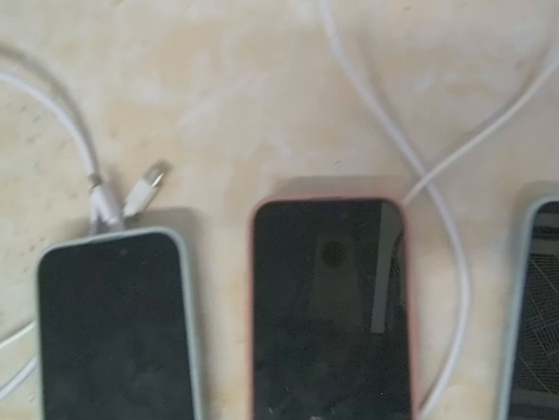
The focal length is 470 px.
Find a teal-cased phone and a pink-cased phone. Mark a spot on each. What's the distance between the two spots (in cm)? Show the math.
Teal-cased phone: at (119, 363), depth ≈ 21.5 cm
Pink-cased phone: at (331, 363), depth ≈ 20.3 cm
Gap in the image plane ≈ 9.6 cm
Depth gap = 21.5 - 20.3 = 1.2 cm
Total distance = √(gap in the image plane² + depth gap²) = √(9.6² + 1.2²) = 9.7 cm
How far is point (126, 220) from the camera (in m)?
0.235
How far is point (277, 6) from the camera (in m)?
0.240
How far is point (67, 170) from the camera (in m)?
0.242
